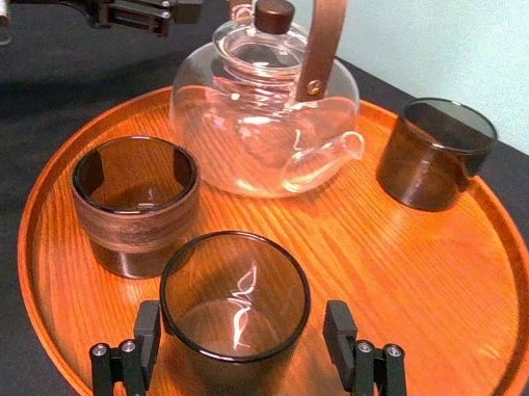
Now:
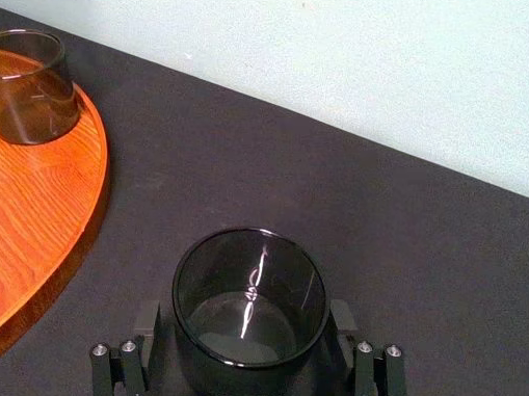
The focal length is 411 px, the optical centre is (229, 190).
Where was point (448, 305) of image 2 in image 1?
out of view
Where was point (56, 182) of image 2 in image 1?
[460, 259]
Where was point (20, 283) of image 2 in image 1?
[465, 364]
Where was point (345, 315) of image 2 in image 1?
on the gripper
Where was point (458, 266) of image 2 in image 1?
out of view
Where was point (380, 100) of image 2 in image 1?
out of view
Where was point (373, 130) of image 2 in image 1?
out of view
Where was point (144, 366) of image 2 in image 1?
on the gripper
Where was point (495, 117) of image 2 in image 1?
out of view
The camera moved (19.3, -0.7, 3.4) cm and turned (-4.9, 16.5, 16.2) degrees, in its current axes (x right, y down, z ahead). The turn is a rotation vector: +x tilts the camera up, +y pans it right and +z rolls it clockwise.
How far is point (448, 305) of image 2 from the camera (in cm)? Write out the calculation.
Same point in image 1: out of view, so can't triangulate
Estimated depth ≈ 23.4 cm
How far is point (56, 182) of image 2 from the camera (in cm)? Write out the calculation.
Same point in image 1: (460, 259)
Lens distortion: small
Without the rotation = (460, 259) rotated by (4.9, -16.5, -16.2) degrees = (327, 174)
Parallax in x = 327 − 56 = 271 px
Pixels from centre = 327 − 229 = 98 px
Depth = (focal length × move right − pixels from centre × move ahead) ÷ parallax = (411 × 19.3 − 98 × 3.4) ÷ 271 = (7932.3 − 333.2) ÷ 271 = 7599.1 ÷ 271 = 28.0 cm
